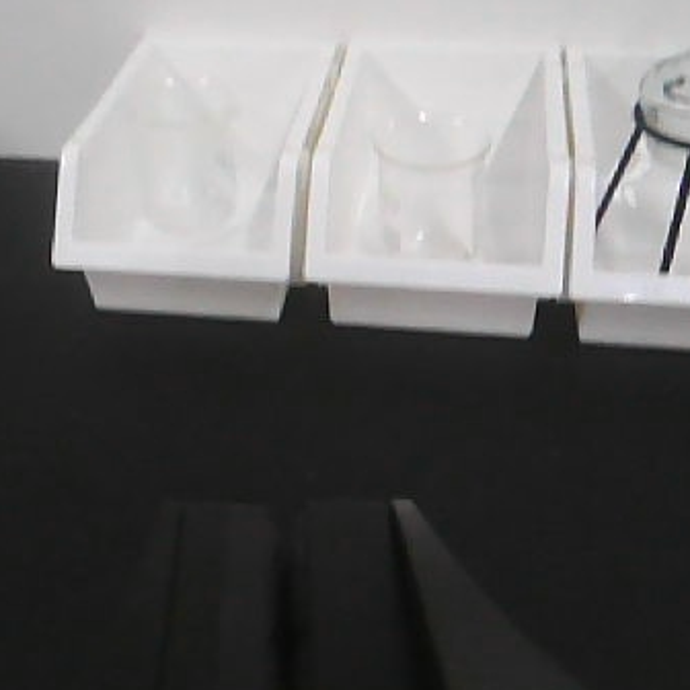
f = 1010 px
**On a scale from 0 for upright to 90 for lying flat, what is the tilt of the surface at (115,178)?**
3 degrees

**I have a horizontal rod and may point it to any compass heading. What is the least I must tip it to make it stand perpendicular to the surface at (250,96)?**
20 degrees

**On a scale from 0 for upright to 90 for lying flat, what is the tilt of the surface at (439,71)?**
8 degrees

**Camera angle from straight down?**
50 degrees

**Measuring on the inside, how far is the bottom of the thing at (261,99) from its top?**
10.7 cm

